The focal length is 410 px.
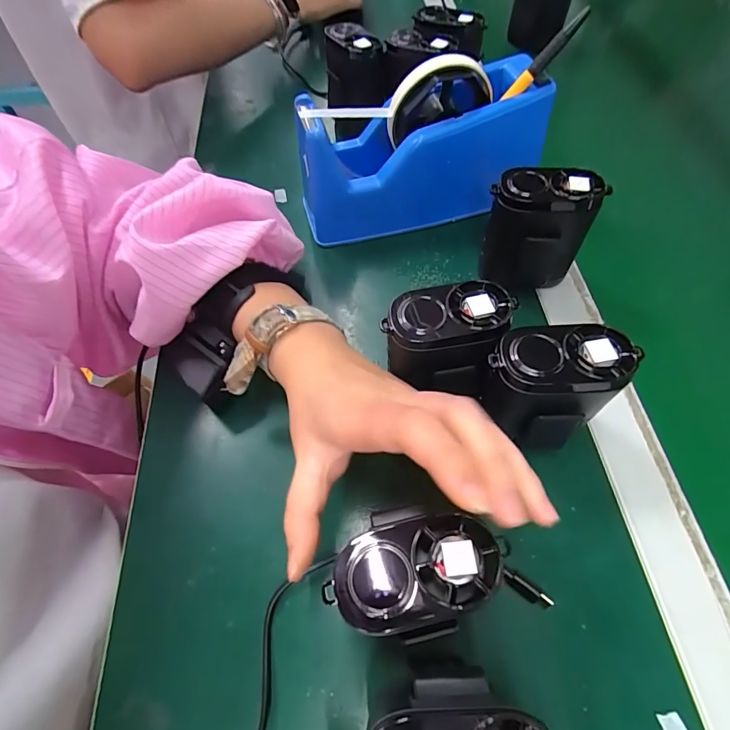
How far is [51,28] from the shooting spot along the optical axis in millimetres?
460

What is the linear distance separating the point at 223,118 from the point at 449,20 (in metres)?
0.28

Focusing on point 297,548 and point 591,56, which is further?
point 591,56

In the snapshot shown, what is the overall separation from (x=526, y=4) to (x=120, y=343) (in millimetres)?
632

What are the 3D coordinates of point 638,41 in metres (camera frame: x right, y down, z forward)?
(0.659, -0.777, 1.001)

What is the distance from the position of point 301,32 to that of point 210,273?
0.49 metres

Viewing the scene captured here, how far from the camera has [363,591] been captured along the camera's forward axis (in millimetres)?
156

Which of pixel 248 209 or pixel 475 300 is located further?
pixel 248 209

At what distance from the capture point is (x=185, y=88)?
20.68 inches

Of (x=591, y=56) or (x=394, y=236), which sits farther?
(x=591, y=56)

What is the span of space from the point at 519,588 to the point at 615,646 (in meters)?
0.06

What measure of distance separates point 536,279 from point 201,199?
0.24m

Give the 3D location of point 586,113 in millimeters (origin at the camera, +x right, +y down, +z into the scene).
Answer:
(578, -654, 1080)

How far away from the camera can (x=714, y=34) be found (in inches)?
32.86

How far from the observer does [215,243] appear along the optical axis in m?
0.25

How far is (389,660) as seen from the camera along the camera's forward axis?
0.16m

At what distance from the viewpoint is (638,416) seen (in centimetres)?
27.4

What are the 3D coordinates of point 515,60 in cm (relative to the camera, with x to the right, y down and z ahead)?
(12.4, -24.8, 34.2)

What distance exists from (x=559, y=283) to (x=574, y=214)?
0.07 metres

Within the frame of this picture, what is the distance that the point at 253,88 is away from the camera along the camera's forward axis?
1.820 feet

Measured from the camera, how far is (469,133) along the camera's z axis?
32.4cm

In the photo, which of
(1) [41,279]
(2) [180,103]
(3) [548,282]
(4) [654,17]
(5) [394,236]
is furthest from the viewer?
(4) [654,17]

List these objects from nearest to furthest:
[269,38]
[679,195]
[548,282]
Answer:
[548,282], [269,38], [679,195]
